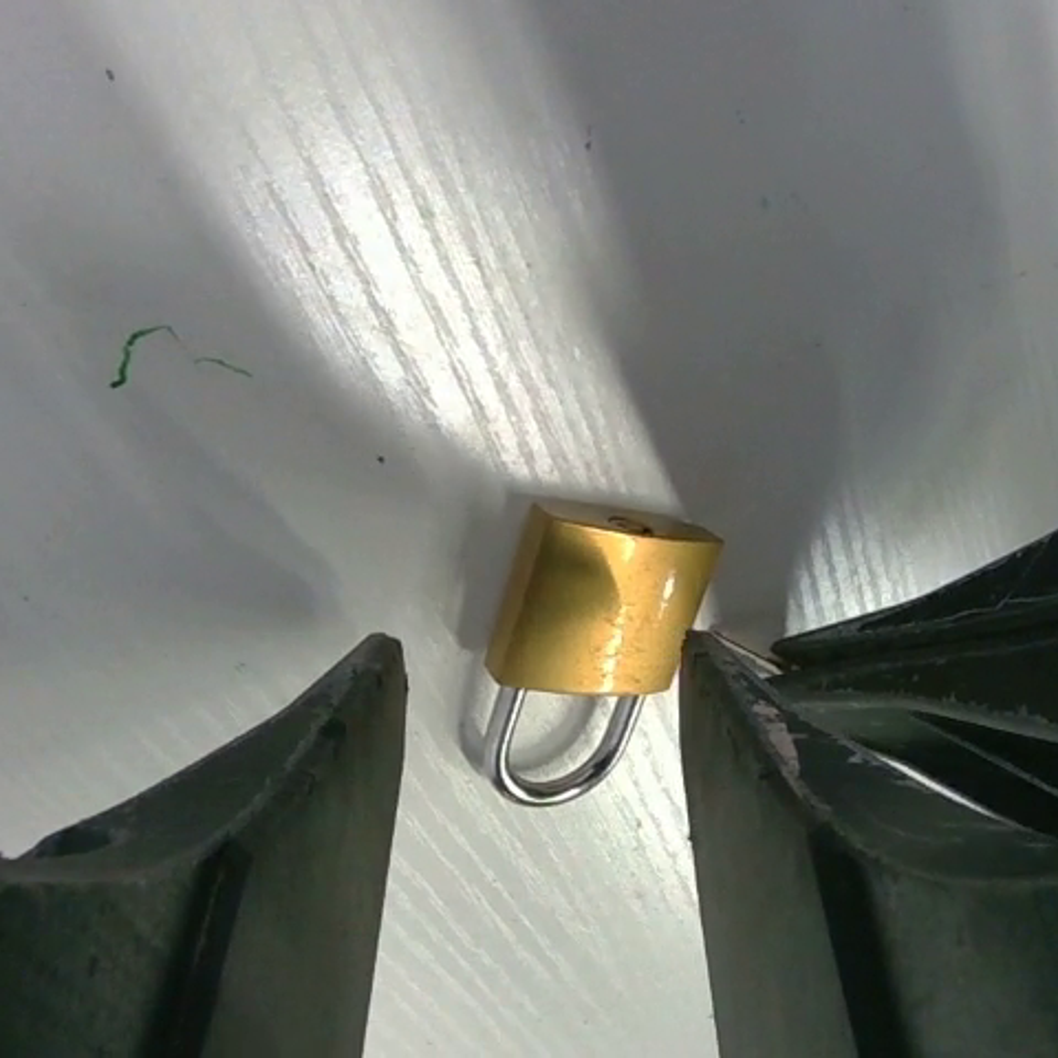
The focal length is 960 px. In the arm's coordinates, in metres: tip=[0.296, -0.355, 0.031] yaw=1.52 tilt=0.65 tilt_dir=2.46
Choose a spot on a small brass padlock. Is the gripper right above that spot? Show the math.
Small brass padlock: pixel (611, 567)
Spot straight below the gripper: (507, 616)
Gap right in the picture: about 0.017 m
Gap up in the picture: about 0.008 m
Picture right, in the arm's axes = (cos(yaw), sin(yaw)) = (cos(1.52), sin(1.52)) = (0.051, 0.999)
Picture up, in the arm's axes = (-sin(yaw), cos(yaw)) = (-0.999, 0.051)
Move = gap right * picture right + gap up * picture up = 0.017 * (0.051, 0.999) + 0.008 * (-0.999, 0.051) = (-0.007, 0.017) m
Target = tip + move = (0.296, -0.355) + (-0.007, 0.017) = (0.289, -0.338) m
Distance to move = sqrt((-0.007)^2 + 0.017^2) = 0.018 m
Lined up (within 0.02 m)? 0.018 < 0.02, so yes
